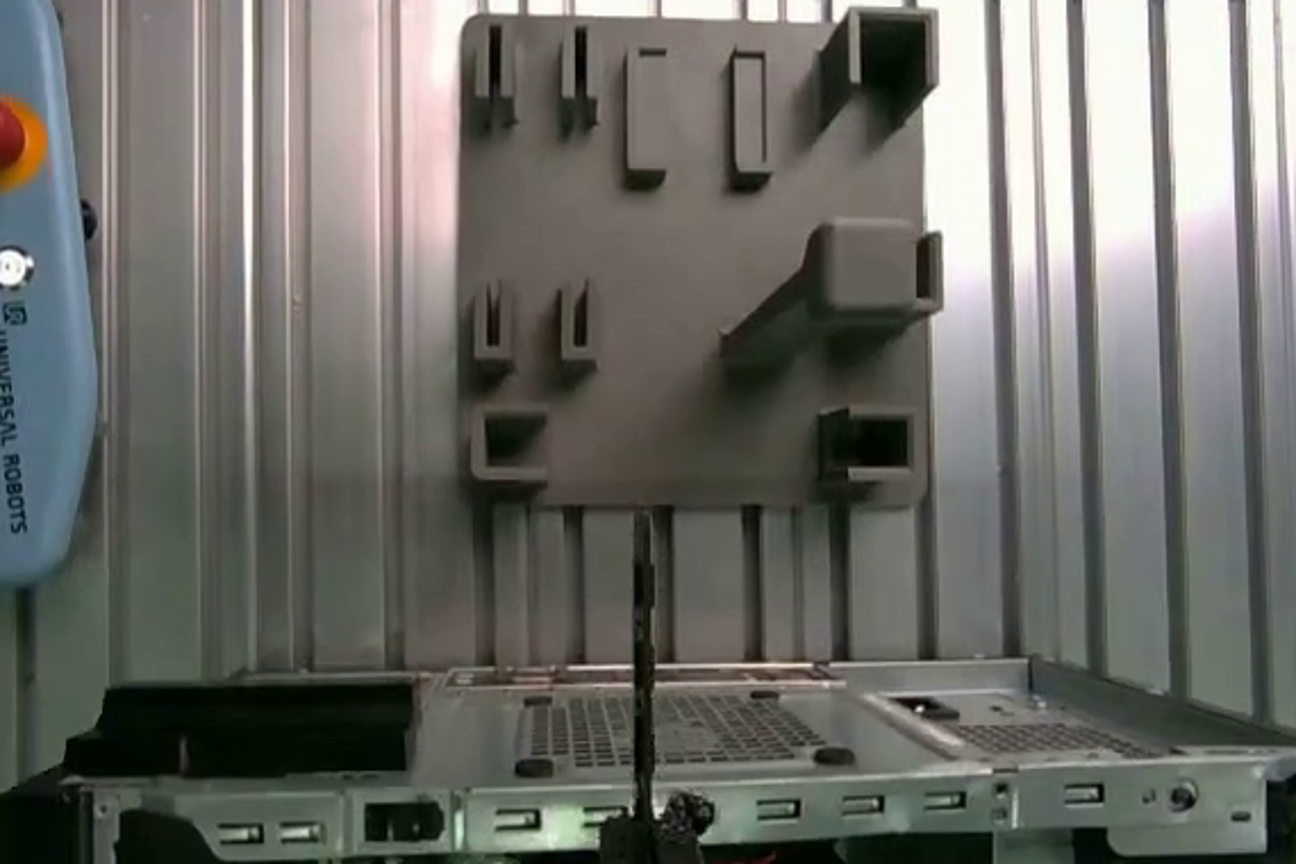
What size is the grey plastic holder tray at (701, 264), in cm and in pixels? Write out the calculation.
Actual span ~ 21.6 cm
Edges: (697, 23), (703, 505)
Span in pixels = sqrt((703 - 697)**2 + (505 - 23)**2) = 482 px
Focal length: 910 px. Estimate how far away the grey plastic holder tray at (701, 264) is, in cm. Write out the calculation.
Depth = focal length * actual span / span in pixels = 910 * 21.6 / 482 = 40.8 cm
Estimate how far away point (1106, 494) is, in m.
0.41
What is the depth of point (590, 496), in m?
0.40
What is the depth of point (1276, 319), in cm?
41.7
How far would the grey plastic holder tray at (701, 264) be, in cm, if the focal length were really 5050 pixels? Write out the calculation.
Depth = focal length * actual span / span in pixels = 5050 * 21.6 / 482 = 226.3 cm
